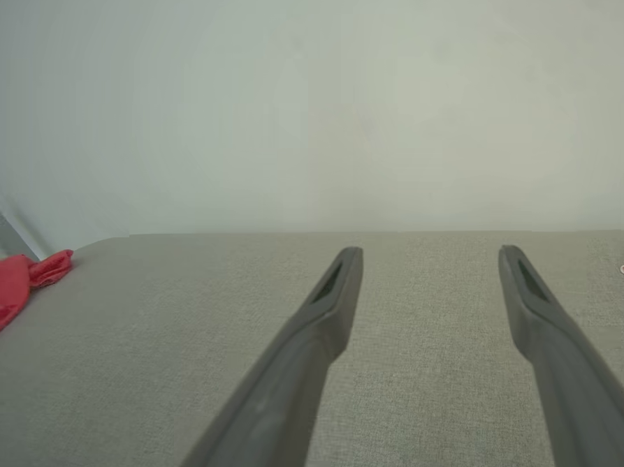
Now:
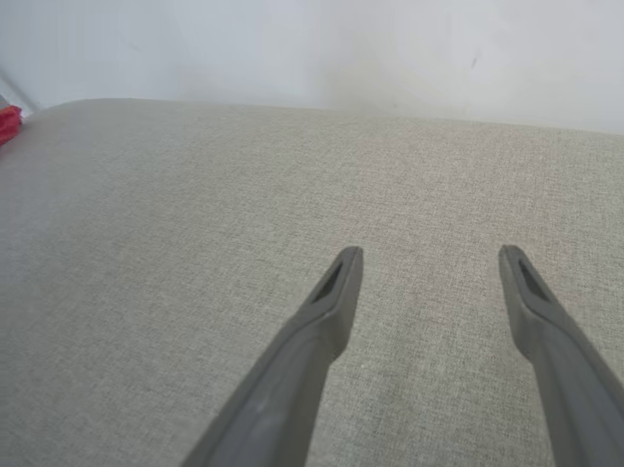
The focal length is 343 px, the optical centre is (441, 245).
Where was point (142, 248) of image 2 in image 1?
[232, 332]
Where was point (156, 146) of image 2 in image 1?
[216, 267]
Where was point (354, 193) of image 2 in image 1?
[369, 284]
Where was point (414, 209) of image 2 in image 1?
[409, 289]
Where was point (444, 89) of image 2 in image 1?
[416, 209]
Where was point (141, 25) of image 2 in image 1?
[177, 178]
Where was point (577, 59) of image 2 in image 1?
[503, 185]
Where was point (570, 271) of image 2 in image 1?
[505, 313]
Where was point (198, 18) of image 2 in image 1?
[227, 172]
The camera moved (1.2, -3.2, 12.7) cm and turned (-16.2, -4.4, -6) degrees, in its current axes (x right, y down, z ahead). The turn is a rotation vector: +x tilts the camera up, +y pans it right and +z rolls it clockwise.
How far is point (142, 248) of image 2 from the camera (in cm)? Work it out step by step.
In image 1: (232, 332)
Lens distortion: small
Without the rotation = (232, 332) rotated by (16.2, 4.4, 6) degrees = (268, 212)
Parallax in x = 268 - 142 = 126 px
Pixels from centre = 268 - 441 = -173 px
Depth = (focal length · move right - pixels from centre · move ahead) / parallax = (343 · 1.2 - (-173) · 12.7) / 126 = (411.6 - (-2197.1)) / 126 = 2608.7 / 126 = 20.7 cm
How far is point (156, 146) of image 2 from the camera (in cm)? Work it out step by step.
In image 1: (216, 267)
Lens distortion: small
Without the rotation = (216, 267) rotated by (16.2, 4.4, 6) degrees = (250, 148)
Parallax in x = 250 - 156 = 94 px
Pixels from centre = 250 - 441 = -191 px
Depth = (focal length · move right - pixels from centre · move ahead) / parallax = (343 · 1.2 - (-191) · 12.7) / 94 = (411.6 - (-2425.7)) / 94 = 2837.3 / 94 = 30.2 cm
